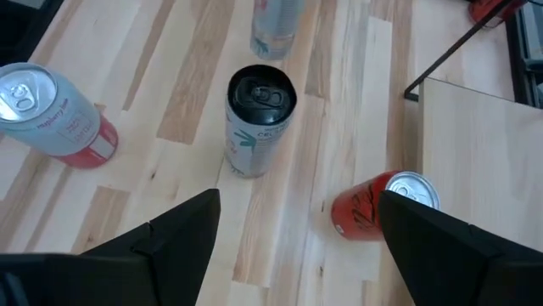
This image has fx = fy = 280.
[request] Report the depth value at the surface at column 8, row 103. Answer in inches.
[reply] 8.5 in
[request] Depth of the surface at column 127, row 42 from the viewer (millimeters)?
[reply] 385 mm
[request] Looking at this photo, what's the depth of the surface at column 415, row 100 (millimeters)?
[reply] 428 mm
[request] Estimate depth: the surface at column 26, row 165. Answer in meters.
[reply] 0.317 m
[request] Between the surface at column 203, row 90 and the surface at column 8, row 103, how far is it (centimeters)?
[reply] 20.5 cm
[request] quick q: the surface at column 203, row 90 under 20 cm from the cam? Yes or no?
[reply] no
